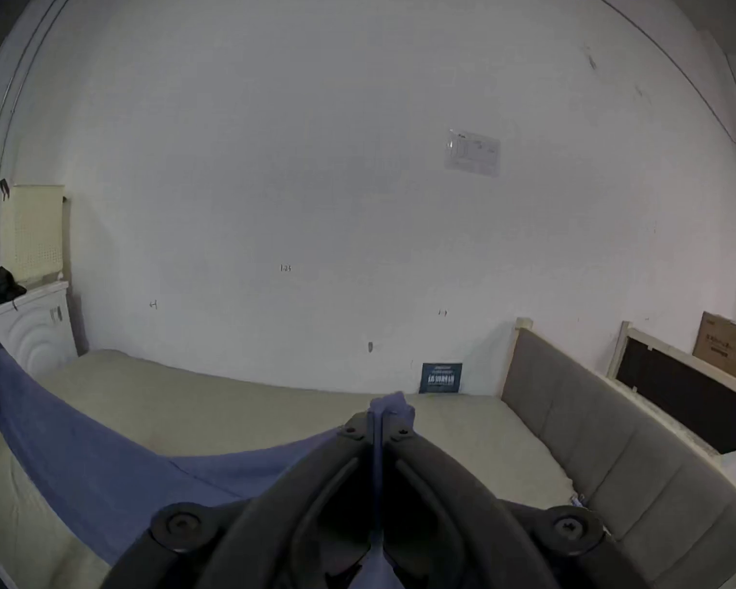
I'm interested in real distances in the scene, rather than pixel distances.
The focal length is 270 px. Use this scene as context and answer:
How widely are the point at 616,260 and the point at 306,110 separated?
5.254 ft

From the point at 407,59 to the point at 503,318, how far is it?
1.14 metres

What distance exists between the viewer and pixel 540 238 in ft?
3.25

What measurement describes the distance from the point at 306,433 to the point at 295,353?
0.35 metres

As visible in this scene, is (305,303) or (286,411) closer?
(286,411)

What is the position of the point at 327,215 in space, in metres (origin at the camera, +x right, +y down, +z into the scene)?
(-0.145, -0.279, 0.947)

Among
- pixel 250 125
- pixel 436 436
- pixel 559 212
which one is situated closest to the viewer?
pixel 436 436

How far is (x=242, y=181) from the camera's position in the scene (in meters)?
0.90

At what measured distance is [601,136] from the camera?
2.886ft

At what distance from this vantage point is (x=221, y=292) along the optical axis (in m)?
0.98

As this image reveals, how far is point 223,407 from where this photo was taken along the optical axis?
0.82 m

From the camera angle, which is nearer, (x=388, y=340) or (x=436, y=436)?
(x=436, y=436)

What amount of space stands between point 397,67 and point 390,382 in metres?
1.27

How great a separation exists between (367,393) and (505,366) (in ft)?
1.96

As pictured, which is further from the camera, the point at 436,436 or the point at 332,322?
the point at 332,322

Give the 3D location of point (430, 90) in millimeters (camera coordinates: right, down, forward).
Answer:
(230, -786, 850)

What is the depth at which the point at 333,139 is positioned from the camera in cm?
88.8

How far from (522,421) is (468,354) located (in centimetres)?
36.0

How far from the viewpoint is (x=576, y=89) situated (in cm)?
82.2

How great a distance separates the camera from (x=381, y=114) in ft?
2.86

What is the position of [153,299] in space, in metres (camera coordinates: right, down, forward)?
(-0.943, 0.020, 0.975)

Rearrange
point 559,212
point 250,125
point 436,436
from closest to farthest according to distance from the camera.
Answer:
point 436,436
point 250,125
point 559,212

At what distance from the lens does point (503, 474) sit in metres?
0.59
